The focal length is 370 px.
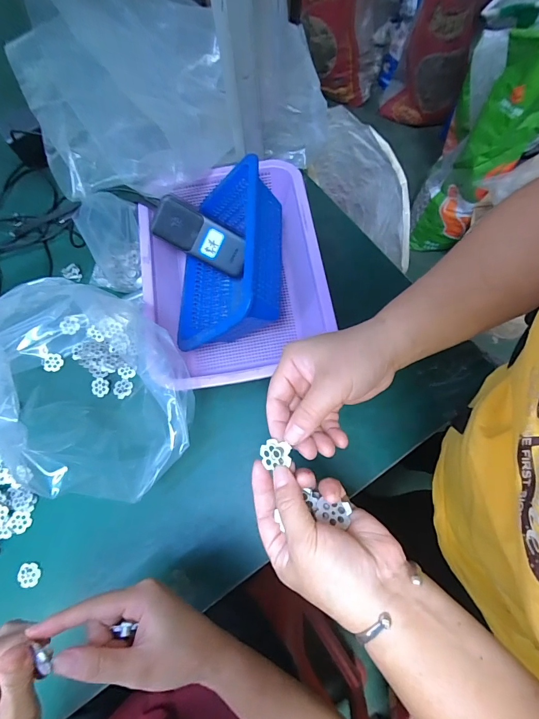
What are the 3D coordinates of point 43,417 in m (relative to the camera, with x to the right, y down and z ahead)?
(-0.280, 0.071, 0.453)

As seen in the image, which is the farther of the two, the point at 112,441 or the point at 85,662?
the point at 112,441

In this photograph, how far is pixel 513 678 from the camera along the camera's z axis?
0.197 metres

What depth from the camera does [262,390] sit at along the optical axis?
483 millimetres

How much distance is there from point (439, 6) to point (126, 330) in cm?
113.1

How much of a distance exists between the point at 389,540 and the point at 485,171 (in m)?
1.055

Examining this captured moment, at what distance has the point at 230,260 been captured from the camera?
19.08 inches

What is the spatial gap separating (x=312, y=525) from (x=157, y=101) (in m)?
0.493

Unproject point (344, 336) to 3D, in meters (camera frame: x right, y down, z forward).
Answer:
(0.057, -0.017, 0.278)

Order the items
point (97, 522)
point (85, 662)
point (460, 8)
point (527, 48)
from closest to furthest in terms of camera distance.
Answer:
point (85, 662)
point (97, 522)
point (527, 48)
point (460, 8)

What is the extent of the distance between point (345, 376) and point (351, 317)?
28.7 cm

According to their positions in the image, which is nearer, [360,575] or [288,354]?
[360,575]

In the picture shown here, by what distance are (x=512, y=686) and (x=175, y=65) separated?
26.26 inches

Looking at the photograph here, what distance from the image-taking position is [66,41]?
0.392 m

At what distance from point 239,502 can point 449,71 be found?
1.405 m

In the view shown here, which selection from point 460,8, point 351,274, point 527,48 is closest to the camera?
point 351,274

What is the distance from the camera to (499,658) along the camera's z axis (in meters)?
0.202

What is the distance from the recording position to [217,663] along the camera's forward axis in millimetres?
284

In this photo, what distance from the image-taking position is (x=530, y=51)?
2.439 feet

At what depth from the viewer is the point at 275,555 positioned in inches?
10.22

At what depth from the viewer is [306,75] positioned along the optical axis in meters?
0.510

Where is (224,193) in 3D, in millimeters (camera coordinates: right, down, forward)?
(-61, -224, 493)

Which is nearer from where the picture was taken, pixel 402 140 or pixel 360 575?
pixel 360 575
